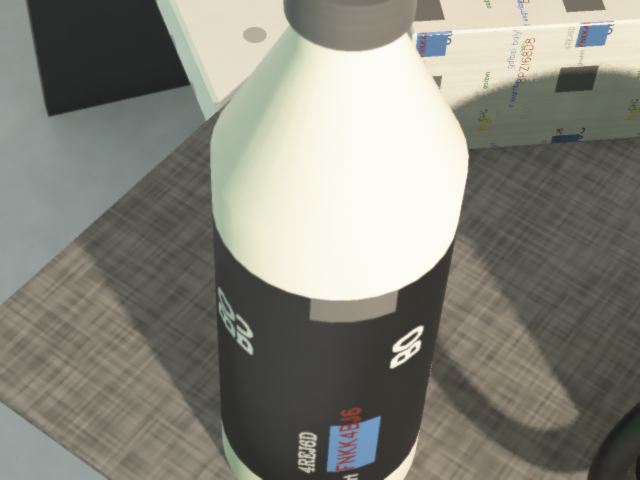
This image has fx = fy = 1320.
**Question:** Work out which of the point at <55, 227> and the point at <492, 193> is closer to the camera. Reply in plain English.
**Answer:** Depth-wise, of the point at <55, 227> and the point at <492, 193>, the nearer is the point at <492, 193>.

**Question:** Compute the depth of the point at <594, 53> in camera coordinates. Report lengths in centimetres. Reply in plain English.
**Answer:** The distance between the camera and the point at <594, 53> comes out to 49.2 cm.

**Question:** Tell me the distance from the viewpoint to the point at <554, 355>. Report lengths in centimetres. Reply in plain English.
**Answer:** The depth of the point at <554, 355> is 46.5 cm.

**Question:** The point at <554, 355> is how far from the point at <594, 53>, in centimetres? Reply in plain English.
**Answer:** The real-world distance between the point at <594, 53> and the point at <554, 355> is approximately 11.5 cm.

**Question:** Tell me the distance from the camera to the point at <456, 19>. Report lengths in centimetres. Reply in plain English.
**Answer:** Seen from the camera, the point at <456, 19> lies at a depth of 47.8 cm.

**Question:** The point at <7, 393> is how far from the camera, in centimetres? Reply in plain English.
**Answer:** The camera sees the point at <7, 393> at a depth of 44.8 cm.

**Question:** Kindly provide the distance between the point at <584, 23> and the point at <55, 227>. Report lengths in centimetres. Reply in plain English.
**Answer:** The distance separating the point at <584, 23> and the point at <55, 227> is roughly 86.8 cm.

